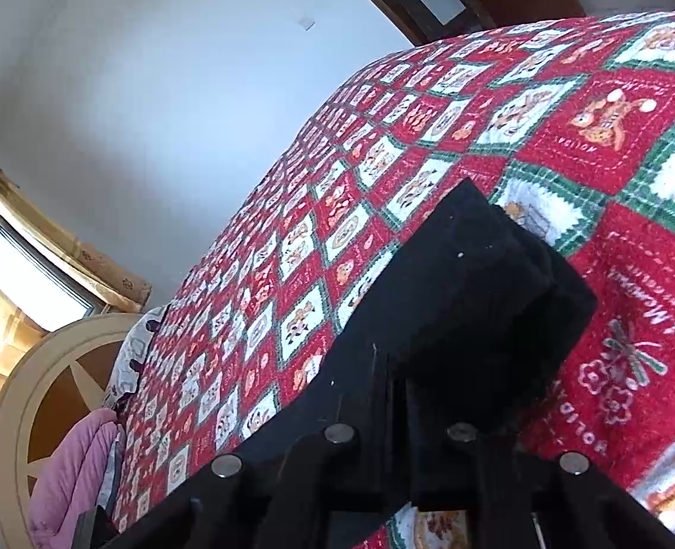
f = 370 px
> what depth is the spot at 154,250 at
2.53 meters
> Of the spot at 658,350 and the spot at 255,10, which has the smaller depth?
the spot at 658,350
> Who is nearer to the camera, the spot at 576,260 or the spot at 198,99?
the spot at 576,260
